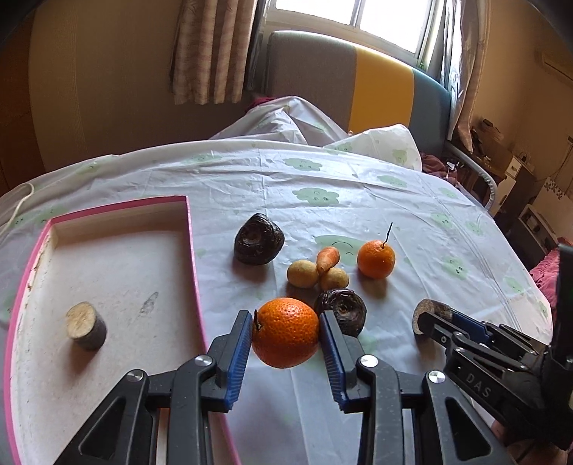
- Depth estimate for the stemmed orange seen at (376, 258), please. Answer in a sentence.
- It's 0.214 m away.
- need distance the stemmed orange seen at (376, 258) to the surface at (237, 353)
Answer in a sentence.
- I'd say 0.172 m.
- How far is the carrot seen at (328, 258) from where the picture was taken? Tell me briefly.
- Depth: 0.208 m.
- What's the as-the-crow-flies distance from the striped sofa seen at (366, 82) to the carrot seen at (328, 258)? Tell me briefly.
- Around 1.068 m.
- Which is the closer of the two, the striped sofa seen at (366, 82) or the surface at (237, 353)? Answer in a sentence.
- The closer one is the surface at (237, 353).
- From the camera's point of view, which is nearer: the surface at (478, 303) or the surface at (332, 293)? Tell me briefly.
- Looks like the surface at (332, 293).
